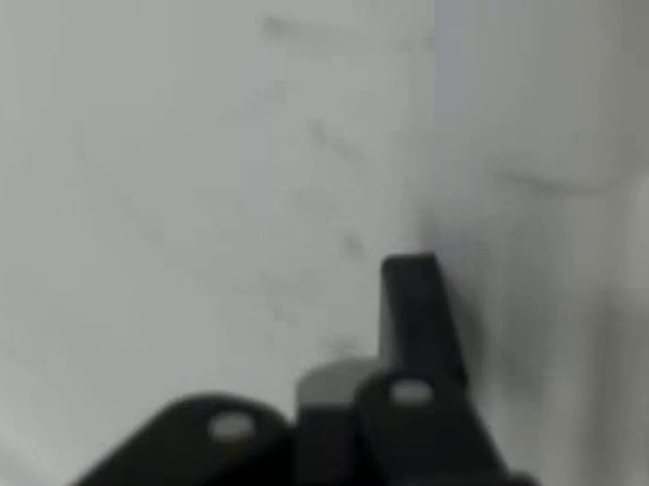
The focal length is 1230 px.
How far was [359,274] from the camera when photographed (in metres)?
0.19

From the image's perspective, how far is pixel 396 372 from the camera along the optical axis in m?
0.13

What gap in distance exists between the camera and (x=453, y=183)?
156 millimetres

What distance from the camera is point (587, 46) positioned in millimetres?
139

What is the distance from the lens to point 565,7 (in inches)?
5.46

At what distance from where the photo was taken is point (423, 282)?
157mm

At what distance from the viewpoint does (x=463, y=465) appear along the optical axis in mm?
115

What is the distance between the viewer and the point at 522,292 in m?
0.15

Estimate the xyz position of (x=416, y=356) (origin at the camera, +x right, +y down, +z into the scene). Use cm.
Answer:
(1.0, 1.3, 13.8)

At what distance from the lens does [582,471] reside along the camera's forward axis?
0.15 meters
